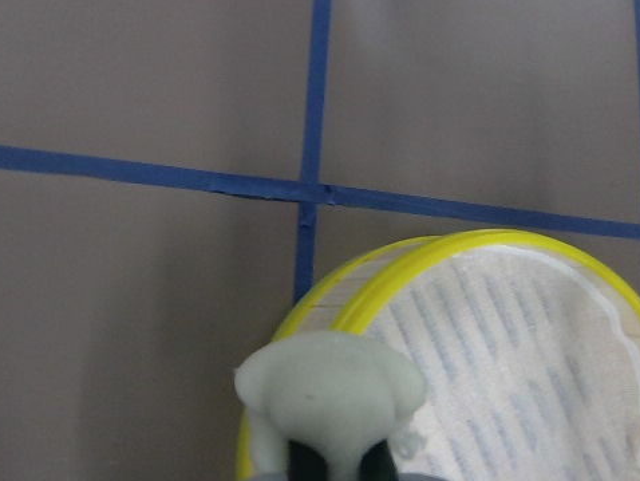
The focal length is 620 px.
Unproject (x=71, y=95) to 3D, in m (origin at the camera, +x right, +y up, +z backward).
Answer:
(-0.109, 0.063, -0.264)

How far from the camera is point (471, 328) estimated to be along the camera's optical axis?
30.7cm

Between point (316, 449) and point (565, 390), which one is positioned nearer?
point (316, 449)

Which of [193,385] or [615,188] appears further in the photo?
[615,188]

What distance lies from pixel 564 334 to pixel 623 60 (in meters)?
0.202

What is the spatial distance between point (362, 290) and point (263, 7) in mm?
153

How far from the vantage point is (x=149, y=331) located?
271 millimetres

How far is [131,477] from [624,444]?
24.1 centimetres

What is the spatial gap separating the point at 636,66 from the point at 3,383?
41.8 centimetres

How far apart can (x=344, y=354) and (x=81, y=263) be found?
0.477 ft

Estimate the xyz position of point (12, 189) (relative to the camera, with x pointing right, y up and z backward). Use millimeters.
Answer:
(-128, 21, -252)

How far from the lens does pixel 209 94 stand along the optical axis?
291 mm

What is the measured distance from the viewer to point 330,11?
32.3 cm

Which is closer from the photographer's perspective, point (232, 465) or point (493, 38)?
point (232, 465)

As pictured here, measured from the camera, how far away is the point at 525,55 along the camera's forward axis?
37.8 cm

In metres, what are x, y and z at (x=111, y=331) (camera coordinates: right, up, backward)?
(-0.090, -0.039, -0.264)

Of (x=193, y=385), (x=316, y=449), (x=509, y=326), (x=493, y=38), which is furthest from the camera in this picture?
(x=493, y=38)

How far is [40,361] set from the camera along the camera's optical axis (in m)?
0.252

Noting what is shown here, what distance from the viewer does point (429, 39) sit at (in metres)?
0.349

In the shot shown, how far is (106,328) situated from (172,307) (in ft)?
0.097

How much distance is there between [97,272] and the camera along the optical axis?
0.263 metres

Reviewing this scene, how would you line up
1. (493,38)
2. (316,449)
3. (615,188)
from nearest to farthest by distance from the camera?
(316,449) → (493,38) → (615,188)

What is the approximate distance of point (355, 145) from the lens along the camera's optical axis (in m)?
0.323
